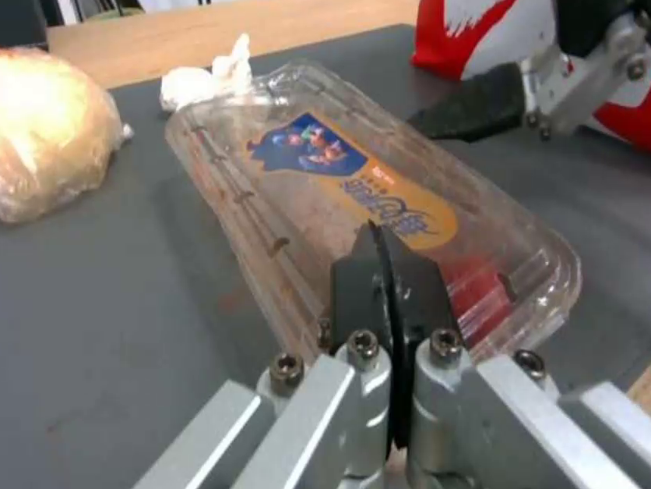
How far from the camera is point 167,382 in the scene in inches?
5.80

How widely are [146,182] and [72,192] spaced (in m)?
0.039

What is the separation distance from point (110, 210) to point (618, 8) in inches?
9.72

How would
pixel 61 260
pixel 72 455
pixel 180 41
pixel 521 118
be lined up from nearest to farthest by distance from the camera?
pixel 72 455, pixel 521 118, pixel 61 260, pixel 180 41

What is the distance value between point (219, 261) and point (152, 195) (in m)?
0.072

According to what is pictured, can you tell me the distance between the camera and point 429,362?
0.286ft

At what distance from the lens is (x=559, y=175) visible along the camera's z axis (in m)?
0.232

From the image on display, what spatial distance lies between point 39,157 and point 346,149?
0.162 m

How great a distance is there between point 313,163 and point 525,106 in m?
0.100

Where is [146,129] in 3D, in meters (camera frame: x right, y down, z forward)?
(-0.136, -0.066, 0.293)

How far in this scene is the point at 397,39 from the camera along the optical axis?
45.2 centimetres

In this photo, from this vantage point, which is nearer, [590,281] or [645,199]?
[590,281]

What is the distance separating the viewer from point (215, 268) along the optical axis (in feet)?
0.619

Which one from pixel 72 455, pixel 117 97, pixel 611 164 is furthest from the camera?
pixel 117 97

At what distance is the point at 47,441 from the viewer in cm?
13.3

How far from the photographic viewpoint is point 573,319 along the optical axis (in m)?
0.157

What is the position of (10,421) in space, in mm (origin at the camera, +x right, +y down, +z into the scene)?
(-112, 47, 139)

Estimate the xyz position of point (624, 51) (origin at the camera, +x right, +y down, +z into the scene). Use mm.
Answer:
(104, -50, 127)

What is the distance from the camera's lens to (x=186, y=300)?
17.6 cm

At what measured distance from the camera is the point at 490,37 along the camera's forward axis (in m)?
0.293

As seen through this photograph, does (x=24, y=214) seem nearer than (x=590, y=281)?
No

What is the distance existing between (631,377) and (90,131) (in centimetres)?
28.3

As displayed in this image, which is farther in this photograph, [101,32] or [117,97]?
[101,32]
